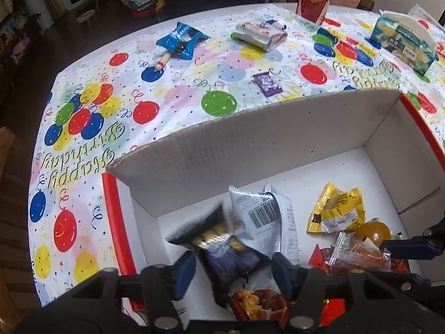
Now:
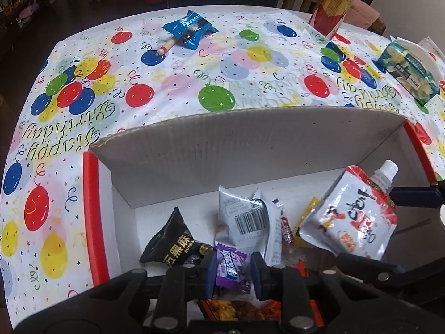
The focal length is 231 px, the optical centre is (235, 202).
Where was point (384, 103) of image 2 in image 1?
[383, 80]
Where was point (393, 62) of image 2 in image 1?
[385, 36]
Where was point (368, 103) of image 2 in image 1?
[367, 81]
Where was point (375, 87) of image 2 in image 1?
[371, 65]
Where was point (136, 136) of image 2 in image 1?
[146, 152]
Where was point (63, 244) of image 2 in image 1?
[94, 259]
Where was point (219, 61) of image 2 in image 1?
[215, 67]
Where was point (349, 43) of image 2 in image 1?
[340, 25]
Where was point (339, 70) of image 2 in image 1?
[333, 55]
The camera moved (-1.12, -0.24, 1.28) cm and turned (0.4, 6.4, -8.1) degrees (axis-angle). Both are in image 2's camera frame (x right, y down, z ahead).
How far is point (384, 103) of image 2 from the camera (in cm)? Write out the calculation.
Match in image 1: (383, 80)
Lens distortion: too large to triangulate
Estimated depth ≈ 34.0 cm
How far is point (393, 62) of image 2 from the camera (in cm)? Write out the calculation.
Match in image 1: (385, 36)
Lens distortion: too large to triangulate
Estimated depth ≈ 36.4 cm
